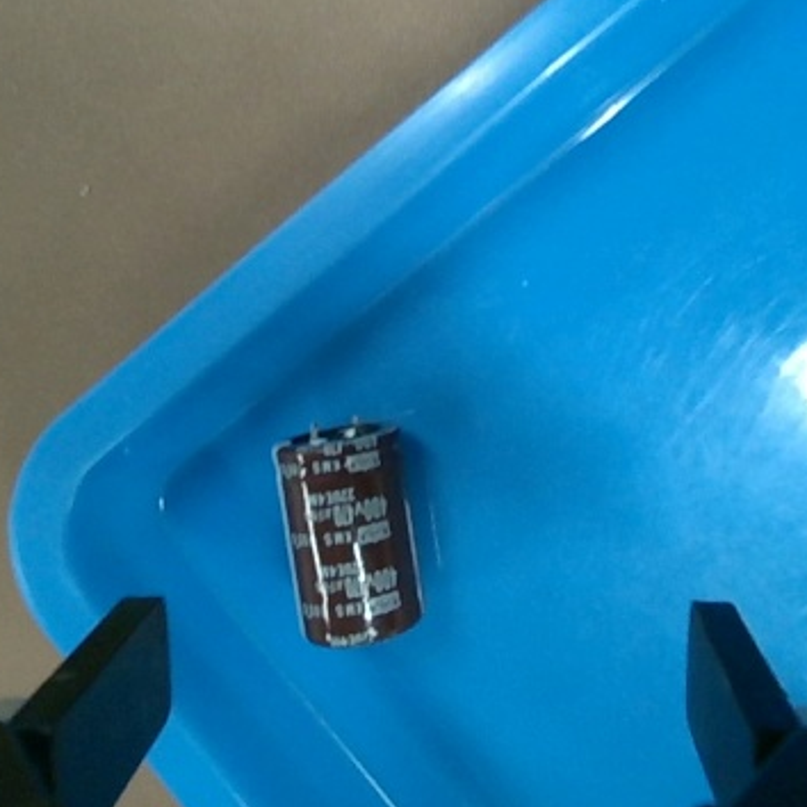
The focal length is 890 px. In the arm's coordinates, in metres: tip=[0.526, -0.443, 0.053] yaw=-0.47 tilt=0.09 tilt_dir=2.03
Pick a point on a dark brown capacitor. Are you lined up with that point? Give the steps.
Dark brown capacitor: at (347, 516)
Going straight down, the gripper lands at: (460, 554)
Gap right in the image ≈ -0.021 m
Gap up in the image ≈ 0.017 m
Image right, in the arm's axes = (cos(yaw), sin(yaw)) = (cos(-0.47), sin(-0.47)) = (0.892, -0.453)
Image up, in the arm's axes = (-sin(yaw), cos(yaw)) = (0.453, 0.892)
Move = gap right × image right + gap up × image up = -0.021 × (0.892, -0.453) + 0.017 × (0.453, 0.892) = (-0.011, 0.025) m
Goal = tip + move = (0.526, -0.443) + (-0.011, 0.025) = (0.515, -0.418) m
Distance to move = √((-0.011)² + 0.025²) = 0.027 m
Lined up (within 0.02 m)? 0.027 ≥ 0.02, so no
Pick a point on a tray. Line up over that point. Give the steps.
Tray: at (773, 288)
Going straight down, the gripper lands at: (460, 554)
Gap right in the image ≈ 0.078 m
Gap up in the image ≈ 0.065 m
Image right, in the arm's axes = (cos(yaw), sin(yaw)) = (cos(-0.47), sin(-0.47)) = (0.892, -0.453)
Image up, in the arm's axes = (-sin(yaw), cos(yaw)) = (0.453, 0.892)
Move = gap right × image right + gap up × image up = 0.078 × (0.892, -0.453) + 0.065 × (0.453, 0.892) = (0.099, 0.023) m
Goal = tip + move = (0.526, -0.443) + (0.099, 0.023) = (0.625, -0.420) m
Distance to move = √(0.099² + 0.023²) = 0.102 m
Lined up before moving (within 0.02 m)? 0.102 ≥ 0.02, so no
